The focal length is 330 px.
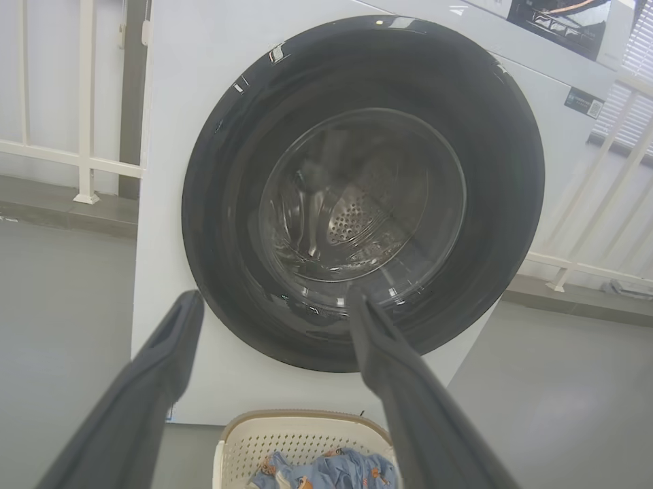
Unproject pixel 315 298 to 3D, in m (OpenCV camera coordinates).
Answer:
(-0.017, 0.087, 0.534)

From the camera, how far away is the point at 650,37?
4.944 ft

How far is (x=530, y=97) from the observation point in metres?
0.48

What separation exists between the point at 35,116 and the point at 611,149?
2.34 m

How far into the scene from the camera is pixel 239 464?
514 mm

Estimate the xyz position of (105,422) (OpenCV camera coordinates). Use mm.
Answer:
(-42, 34, 58)

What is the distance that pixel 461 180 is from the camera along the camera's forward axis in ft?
1.59

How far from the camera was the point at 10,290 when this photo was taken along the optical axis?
0.76m

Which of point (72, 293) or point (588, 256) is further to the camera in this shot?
point (588, 256)

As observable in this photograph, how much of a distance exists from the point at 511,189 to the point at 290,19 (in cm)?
34.6

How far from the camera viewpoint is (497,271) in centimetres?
52.2

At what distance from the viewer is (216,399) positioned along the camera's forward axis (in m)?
0.56

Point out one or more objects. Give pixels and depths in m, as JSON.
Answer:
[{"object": "white railing", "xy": [84, 102], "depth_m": 1.076}]

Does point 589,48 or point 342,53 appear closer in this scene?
point 342,53

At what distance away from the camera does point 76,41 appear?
1028 millimetres

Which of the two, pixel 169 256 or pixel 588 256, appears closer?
pixel 169 256

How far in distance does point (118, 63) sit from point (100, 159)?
0.34 metres

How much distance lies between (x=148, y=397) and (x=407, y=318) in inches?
20.16
